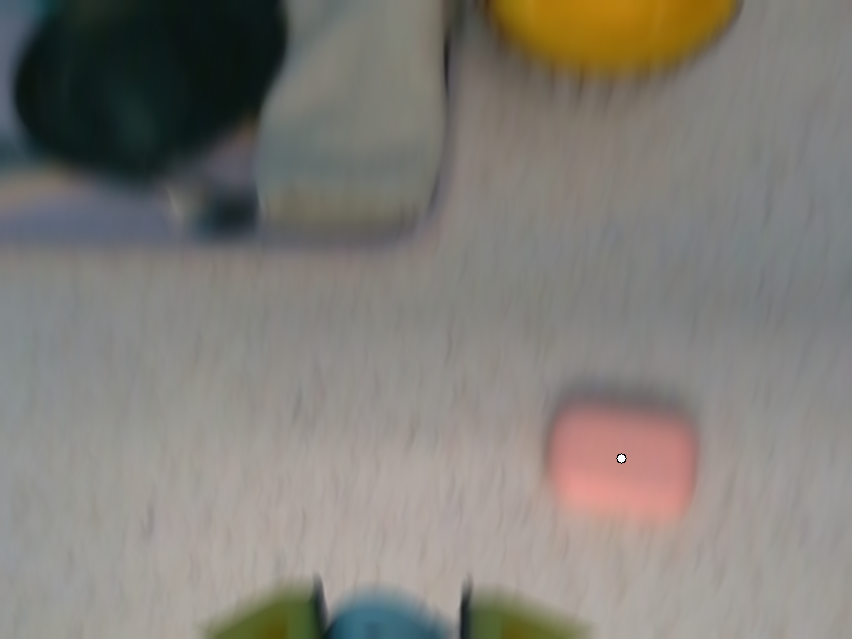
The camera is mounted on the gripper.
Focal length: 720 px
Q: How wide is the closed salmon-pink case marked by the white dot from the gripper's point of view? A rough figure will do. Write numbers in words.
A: Six centimetres.
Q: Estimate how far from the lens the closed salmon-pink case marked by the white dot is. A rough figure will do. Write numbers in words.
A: Twenty-nine centimetres.
